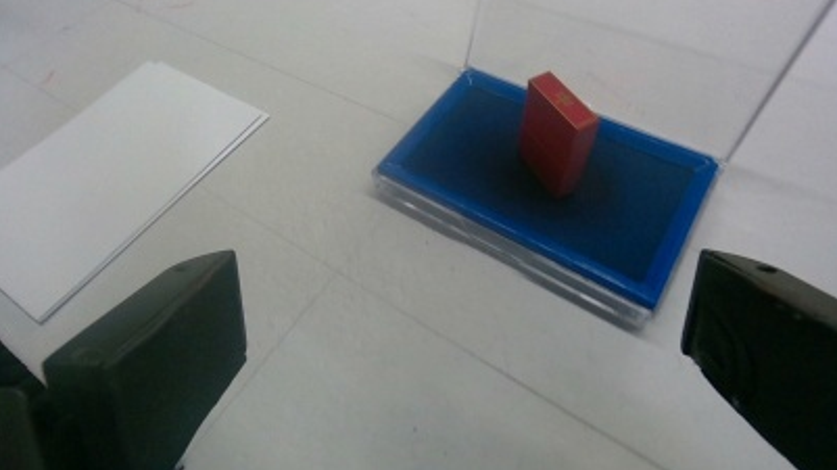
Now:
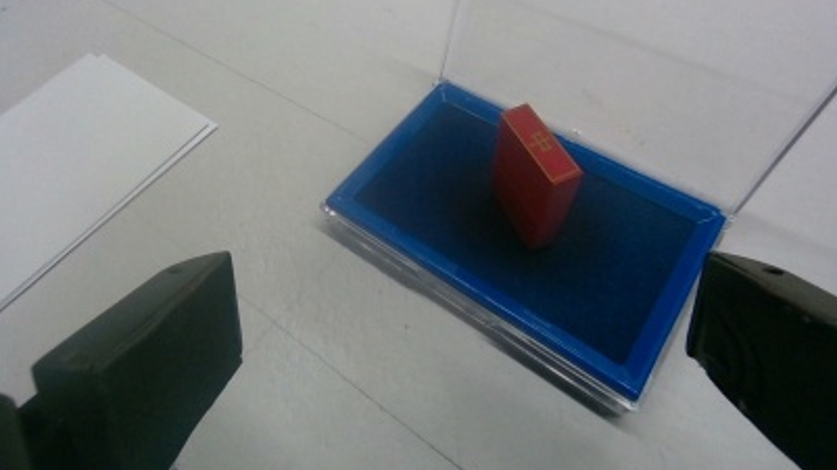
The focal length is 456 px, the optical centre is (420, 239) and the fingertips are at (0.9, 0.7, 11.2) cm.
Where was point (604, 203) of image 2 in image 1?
[614, 159]
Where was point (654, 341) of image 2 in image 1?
[665, 263]
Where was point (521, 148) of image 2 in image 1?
[547, 104]
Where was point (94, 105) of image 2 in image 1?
[157, 104]
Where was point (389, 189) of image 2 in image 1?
[430, 156]
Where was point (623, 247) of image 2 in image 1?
[633, 192]
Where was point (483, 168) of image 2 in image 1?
[509, 135]
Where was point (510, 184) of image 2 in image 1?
[536, 141]
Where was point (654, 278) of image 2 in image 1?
[661, 215]
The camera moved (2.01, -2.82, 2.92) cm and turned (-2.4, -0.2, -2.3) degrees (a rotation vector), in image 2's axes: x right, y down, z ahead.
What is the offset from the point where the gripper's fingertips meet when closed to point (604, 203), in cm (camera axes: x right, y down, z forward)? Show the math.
In image 1: (614, 159)
Lens distortion: small
Without the rotation = (614, 159) rotated by (2.4, 0.2, 2.3) degrees = (621, 147)
Parallax in y = 147 - 203 = -56 px
Pixels from centre = 147 - 239 = -92 px
Depth = (focal length × move down - pixels from centre × move ahead) / parallax = (456 × (-2.82) - (-92) × 2.92) / (-56) = (-1285.92 - (-268.64)) / (-56) = -1017.28 / (-56) = 18.2 cm
Right of the camera = (x - centre x) × depth / focal length = (604 - 420) × 18.2 / 456 = 7.3 cm
Down from the camera = (y - centre y) × depth / focal length = (203 - 239) × 18.2 / 456 = -1.4 cm
Offset = (right, down, depth) - fingertips = (7.3, -1.4, 18.2) - (0.9, 0.7, 11.2) = (6.4, -2.1, 7.0) cm
Between the fingers? no
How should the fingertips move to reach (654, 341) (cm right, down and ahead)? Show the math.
In image 1: (665, 263)
Lens distortion: small
Without the rotation = (665, 263) rotated by (2.4, 0.2, 2.3) degrees = (666, 254)
Parallax in y = 254 - 341 = -87 px
Pixels from centre = 254 - 239 = 15 px
Depth = (focal length × move down - pixels from centre × move ahead) / parallax = (456 × (-2.82) - 15 × 2.92) / (-87) = (-1285.92 - 43.8) / (-87) = -1329.72 / (-87) = 15.3 cm
Right of the camera = (x - centre x) × depth / focal length = (654 - 420) × 15.3 / 456 = 7.9 cm
Down from the camera = (y - centre y) × depth / focal length = (341 - 239) × 15.3 / 456 = 3.4 cm
Offset = (right, down, depth) - fingertips = (7.9, 3.4, 15.3) - (0.9, 0.7, 11.2) = (7.0, 2.7, 4.1) cm
Between the fingers? no
